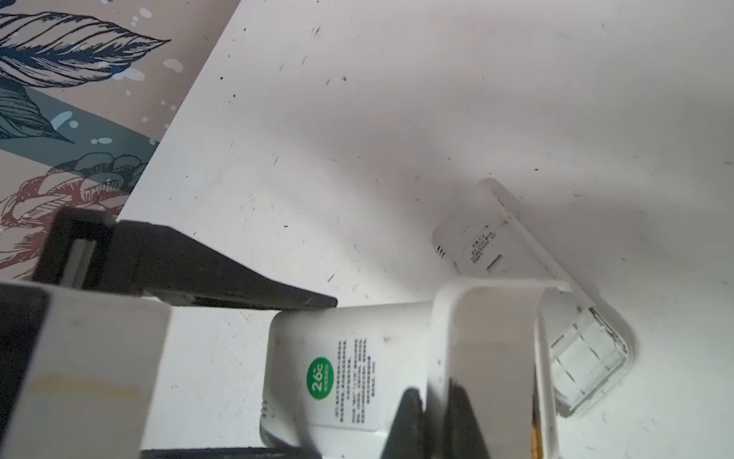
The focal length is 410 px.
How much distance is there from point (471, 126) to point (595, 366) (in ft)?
0.571

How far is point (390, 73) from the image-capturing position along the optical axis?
376 millimetres

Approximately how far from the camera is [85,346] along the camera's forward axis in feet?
0.277

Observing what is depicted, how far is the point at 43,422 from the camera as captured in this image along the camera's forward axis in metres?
0.079

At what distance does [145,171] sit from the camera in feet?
2.137

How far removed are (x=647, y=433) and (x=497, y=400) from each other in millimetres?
148

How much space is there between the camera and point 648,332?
0.647 feet

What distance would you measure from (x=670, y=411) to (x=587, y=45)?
213 millimetres

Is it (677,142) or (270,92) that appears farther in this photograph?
(270,92)

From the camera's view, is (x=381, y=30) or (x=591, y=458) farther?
(x=381, y=30)

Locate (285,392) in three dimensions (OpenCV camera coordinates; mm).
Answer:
(-32, 64, 194)

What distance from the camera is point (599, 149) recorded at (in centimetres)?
23.2

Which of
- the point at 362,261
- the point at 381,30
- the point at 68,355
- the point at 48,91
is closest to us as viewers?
the point at 68,355

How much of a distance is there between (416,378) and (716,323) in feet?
0.504

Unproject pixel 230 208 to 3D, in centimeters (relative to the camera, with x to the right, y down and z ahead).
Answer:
(-14.4, -2.6, 48.1)

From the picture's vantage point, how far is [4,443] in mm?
76

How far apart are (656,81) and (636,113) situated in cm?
2.3

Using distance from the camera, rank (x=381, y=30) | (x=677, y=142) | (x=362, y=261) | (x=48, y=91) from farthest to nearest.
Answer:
(x=48, y=91) → (x=381, y=30) → (x=362, y=261) → (x=677, y=142)

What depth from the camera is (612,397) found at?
203 millimetres

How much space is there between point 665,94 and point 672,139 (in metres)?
0.029

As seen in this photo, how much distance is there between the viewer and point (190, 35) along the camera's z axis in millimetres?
675

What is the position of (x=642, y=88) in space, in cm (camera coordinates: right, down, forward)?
(17.2, -8.2, 22.2)
